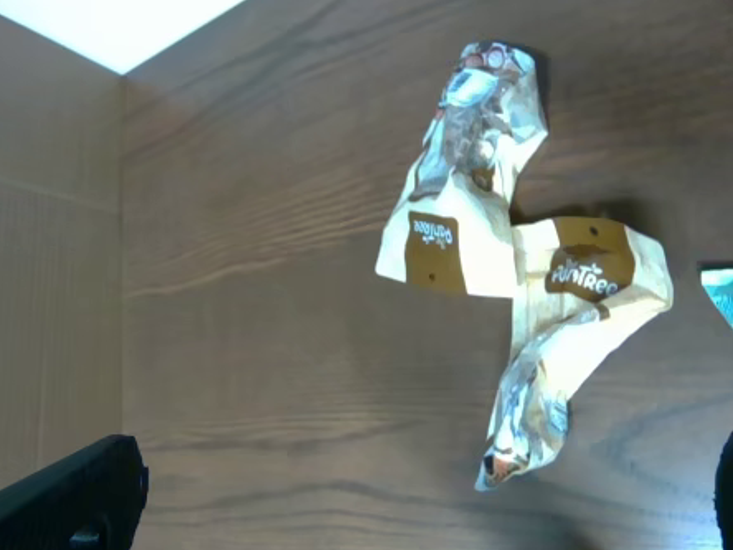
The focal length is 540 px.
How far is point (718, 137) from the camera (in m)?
0.387
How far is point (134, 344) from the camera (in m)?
0.695
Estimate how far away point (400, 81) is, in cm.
53.6
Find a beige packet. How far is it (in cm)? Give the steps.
Location: (446, 251)
Edge pixels: (442, 289), (497, 44)
Size in the image = sqrt((497 - 442)^2 + (289 - 44)^2) = 251 px
Physical size: about 21.6 cm
Depth = focal length * physical size / size in the image = 540 * 21.6 / 251 = 46.5 cm
